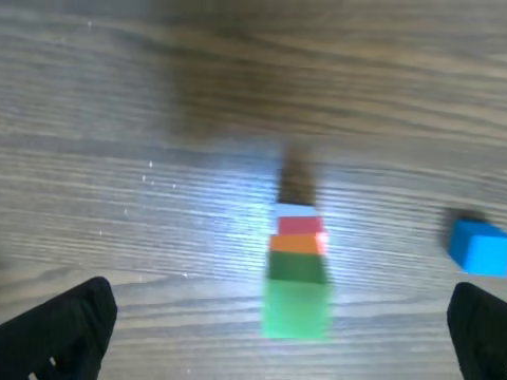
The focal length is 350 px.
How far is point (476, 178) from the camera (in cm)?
22.6
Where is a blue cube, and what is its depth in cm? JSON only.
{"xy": [485, 248], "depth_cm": 21.1}
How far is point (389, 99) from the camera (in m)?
0.215
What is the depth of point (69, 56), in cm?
21.2
